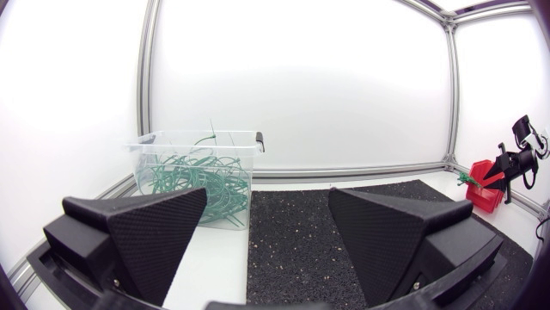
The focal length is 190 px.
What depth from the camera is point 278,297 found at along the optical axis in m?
0.190

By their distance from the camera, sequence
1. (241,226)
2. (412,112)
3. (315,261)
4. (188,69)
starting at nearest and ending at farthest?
(315,261) < (241,226) < (188,69) < (412,112)

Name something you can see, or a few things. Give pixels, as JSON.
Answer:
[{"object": "transparent bin", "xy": [192, 137]}]

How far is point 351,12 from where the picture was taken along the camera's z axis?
0.545 m

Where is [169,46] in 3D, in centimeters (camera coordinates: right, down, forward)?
(-33.0, -31.7, 55.0)

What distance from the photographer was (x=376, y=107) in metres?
0.627

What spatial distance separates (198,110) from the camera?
60.1 cm

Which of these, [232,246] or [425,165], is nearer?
[232,246]

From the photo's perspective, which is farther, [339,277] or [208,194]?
[208,194]

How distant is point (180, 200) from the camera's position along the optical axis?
2.62 inches

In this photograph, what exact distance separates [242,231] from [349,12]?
2.458 ft

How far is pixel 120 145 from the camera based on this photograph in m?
0.451

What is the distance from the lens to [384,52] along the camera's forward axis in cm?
58.3

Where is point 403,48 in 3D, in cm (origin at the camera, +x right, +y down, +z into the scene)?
(55.1, -37.0, 58.1)

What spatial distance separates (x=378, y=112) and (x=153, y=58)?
82.8cm

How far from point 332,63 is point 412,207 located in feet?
2.080

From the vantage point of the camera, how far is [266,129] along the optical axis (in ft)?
2.046

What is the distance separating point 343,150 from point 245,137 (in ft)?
1.205
